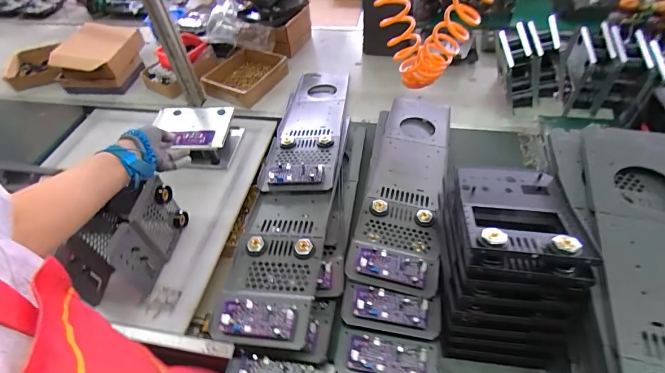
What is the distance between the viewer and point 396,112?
36.92 inches

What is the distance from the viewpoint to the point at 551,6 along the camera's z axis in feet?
3.837

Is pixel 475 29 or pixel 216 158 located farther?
pixel 475 29

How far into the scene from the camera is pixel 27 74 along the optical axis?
4.023 feet

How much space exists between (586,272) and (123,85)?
50.95 inches

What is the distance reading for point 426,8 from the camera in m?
1.266

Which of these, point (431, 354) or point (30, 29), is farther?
point (30, 29)

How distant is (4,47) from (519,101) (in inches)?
81.24

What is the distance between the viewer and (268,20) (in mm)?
1210

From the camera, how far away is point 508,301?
1.594 ft

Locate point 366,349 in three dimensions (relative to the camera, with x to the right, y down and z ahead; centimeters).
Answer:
(5.0, 24.5, 53.8)

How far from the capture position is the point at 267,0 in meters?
1.255

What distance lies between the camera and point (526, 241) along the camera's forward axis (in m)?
0.480

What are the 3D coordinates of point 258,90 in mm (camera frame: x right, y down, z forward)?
(-230, -298, 1118)

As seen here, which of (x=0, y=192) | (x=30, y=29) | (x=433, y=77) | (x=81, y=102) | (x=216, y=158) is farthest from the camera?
(x=30, y=29)

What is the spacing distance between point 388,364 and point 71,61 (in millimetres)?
1248

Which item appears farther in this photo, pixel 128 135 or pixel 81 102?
pixel 81 102

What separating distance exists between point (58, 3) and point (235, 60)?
110.9 cm

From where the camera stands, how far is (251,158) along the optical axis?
908mm

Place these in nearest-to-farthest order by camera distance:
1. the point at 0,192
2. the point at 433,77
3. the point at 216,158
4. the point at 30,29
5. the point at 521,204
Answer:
the point at 0,192
the point at 521,204
the point at 433,77
the point at 216,158
the point at 30,29

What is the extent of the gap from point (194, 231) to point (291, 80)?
1.926ft

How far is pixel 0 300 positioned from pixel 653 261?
68.0 cm

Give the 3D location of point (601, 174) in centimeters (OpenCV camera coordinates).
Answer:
(43.1, -1.9, 57.5)
